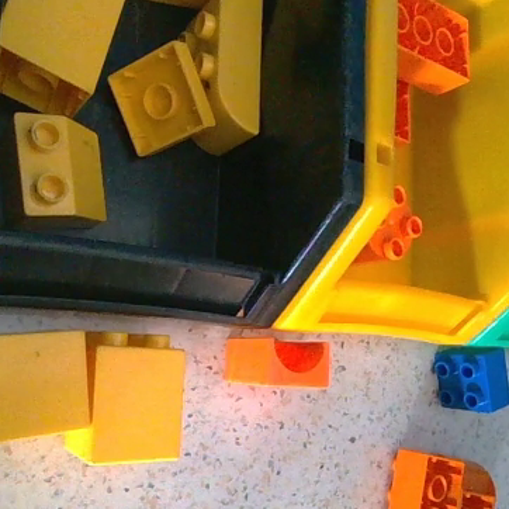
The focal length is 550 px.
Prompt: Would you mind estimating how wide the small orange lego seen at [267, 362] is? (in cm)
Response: 1.7 centimetres.

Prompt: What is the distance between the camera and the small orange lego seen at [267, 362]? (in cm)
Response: 21.2 centimetres.

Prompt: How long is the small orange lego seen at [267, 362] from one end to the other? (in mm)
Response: 43 millimetres.

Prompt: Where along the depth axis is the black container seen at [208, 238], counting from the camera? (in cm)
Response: 23.1 centimetres.

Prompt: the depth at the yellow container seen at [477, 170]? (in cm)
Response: 26.8 centimetres.

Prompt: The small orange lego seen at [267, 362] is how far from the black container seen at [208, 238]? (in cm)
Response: 5.9 centimetres.

